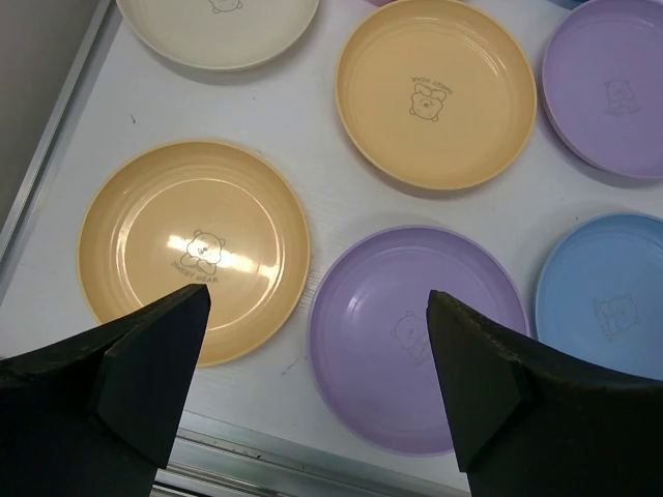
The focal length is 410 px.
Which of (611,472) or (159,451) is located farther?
(159,451)

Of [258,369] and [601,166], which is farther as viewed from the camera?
[601,166]

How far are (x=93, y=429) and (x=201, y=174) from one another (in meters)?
0.323

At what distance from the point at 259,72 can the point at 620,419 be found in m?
0.419

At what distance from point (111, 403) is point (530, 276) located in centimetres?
39.1

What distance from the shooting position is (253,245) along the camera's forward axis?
1.226ft

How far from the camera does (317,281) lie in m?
0.378

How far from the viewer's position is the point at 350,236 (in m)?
0.387

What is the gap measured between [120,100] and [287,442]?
0.356 m

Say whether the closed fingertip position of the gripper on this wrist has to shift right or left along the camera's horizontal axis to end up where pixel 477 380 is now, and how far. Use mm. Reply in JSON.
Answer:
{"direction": "right", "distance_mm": 41}

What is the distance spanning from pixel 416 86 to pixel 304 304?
0.807 feet

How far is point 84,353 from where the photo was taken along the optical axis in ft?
0.272

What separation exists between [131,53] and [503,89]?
376mm

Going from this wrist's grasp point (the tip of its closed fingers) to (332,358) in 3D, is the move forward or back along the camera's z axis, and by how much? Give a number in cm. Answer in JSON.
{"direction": "forward", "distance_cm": 22.0}

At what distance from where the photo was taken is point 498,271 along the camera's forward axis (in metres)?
0.375

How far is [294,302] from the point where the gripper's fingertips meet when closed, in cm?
20.8

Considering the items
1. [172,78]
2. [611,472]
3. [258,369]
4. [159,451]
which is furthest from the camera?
[172,78]

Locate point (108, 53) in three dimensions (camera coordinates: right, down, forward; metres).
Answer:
(-0.219, -0.196, 0.395)

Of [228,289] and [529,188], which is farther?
[529,188]

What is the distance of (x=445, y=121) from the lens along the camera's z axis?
0.407 metres

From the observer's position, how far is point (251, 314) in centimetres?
36.4

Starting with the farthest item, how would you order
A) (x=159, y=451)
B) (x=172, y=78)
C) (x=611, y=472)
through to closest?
(x=172, y=78) > (x=159, y=451) > (x=611, y=472)

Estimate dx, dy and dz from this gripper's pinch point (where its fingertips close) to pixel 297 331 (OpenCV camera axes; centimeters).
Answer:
(-2.5, 5.6, 22.1)

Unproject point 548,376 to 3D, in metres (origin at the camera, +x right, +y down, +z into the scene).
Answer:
(0.038, 0.021, 0.070)

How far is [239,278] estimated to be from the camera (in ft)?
1.211

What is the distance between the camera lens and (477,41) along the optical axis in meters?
0.418

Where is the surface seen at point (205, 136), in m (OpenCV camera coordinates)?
(-0.121, -0.112, 0.390)
